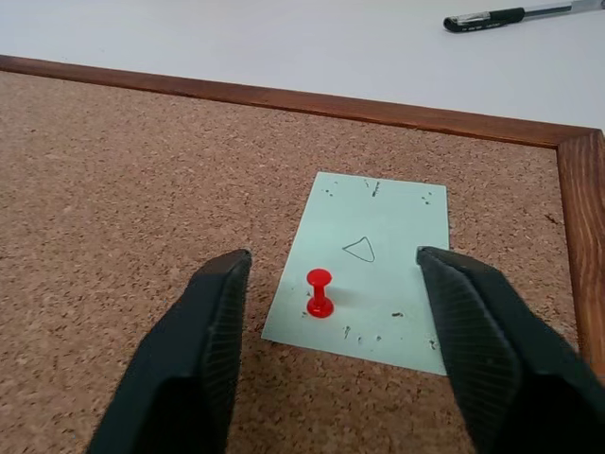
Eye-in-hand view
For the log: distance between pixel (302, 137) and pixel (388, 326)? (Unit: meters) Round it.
0.10 meters

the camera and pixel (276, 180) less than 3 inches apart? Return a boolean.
False

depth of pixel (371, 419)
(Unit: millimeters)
86 millimeters

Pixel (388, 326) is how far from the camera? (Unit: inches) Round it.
4 inches

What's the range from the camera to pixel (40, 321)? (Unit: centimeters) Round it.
11 centimeters

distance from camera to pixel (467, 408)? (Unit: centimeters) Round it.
8 centimeters

